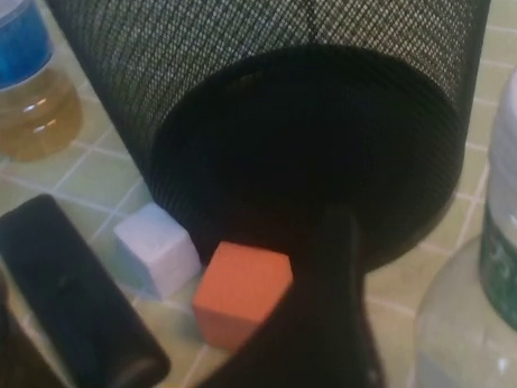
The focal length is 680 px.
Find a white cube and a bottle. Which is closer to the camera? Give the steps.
White cube: at (158, 248), depth ≈ 32.9 cm
Bottle: at (21, 101), depth ≈ 39.6 cm
Compare the depths: 32.9 < 39.6
Closer: white cube
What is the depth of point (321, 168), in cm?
30.0
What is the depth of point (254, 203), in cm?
31.2
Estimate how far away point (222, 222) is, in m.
0.326
